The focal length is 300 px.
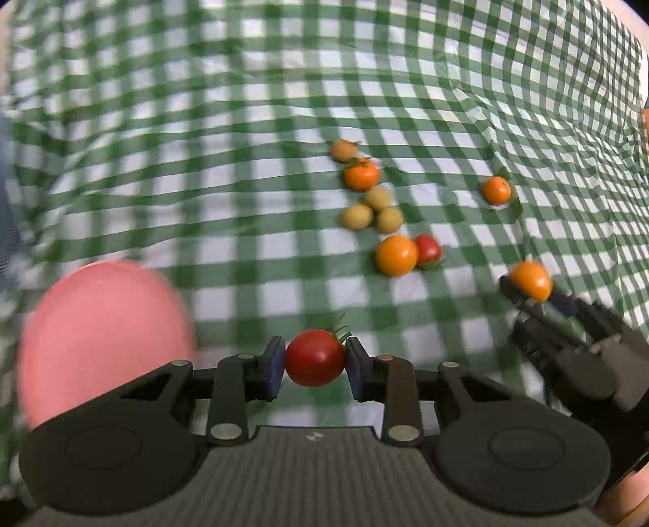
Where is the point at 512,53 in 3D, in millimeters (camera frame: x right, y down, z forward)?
(418, -461, 408)

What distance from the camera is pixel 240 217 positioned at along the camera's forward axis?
0.31m

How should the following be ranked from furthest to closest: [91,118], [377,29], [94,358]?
1. [377,29]
2. [91,118]
3. [94,358]

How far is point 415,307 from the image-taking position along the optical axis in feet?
0.88

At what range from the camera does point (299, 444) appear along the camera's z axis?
5.6 cm

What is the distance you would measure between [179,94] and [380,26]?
35.3 cm

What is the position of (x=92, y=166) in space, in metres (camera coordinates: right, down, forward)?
(-0.322, -0.149, 0.327)

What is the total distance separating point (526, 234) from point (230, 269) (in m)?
0.36

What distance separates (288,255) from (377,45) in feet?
1.35

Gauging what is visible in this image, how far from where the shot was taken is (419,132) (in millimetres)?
398

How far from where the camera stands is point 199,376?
0.305ft

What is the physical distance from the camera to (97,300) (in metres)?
0.24

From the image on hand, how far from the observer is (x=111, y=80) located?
13.00 inches

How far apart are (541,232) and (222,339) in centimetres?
40.9

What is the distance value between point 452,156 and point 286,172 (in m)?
0.24

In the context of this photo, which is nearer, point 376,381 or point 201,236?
point 376,381

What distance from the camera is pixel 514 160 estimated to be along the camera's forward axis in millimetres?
394

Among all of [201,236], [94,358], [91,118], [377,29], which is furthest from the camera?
[377,29]

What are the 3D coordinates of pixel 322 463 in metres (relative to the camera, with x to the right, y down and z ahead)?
(0.001, 0.038, 0.050)

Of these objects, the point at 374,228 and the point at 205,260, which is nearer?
the point at 205,260

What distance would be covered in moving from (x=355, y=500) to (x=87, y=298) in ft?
1.01

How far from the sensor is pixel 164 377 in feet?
0.28

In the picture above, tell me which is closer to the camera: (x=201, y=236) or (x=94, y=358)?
(x=94, y=358)
